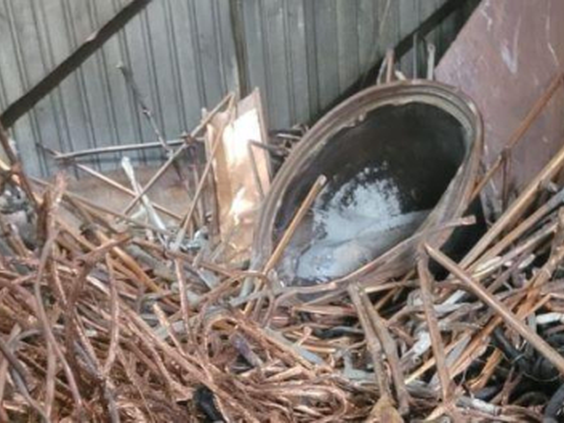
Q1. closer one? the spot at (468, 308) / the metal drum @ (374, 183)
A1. The spot at (468, 308) is nearer the lens.

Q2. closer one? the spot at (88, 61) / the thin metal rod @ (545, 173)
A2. The thin metal rod @ (545, 173) is nearer the lens.

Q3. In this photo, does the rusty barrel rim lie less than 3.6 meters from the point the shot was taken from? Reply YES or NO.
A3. YES

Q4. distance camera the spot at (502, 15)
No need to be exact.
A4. Maybe 2.7 meters.

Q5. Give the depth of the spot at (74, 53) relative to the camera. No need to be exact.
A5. Looks like 2.9 meters.

